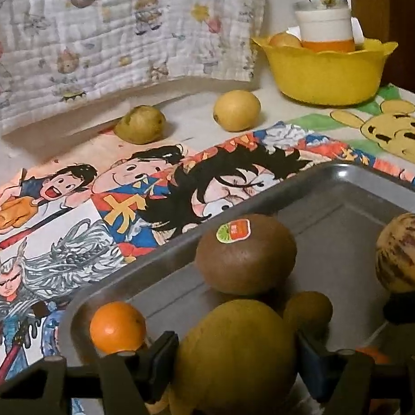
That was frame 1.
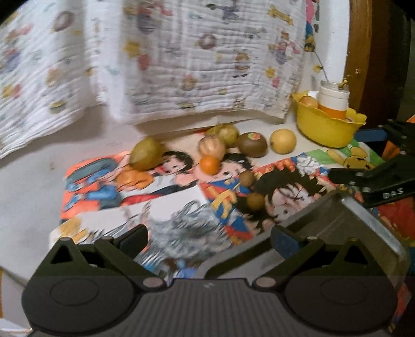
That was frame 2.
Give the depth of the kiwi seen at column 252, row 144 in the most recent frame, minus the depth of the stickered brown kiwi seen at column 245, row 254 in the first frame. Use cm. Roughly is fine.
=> 17 cm
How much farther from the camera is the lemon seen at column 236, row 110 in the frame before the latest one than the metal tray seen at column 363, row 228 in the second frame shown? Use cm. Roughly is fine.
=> 16 cm
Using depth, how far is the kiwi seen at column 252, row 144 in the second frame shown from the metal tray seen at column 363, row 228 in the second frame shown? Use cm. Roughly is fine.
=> 26 cm
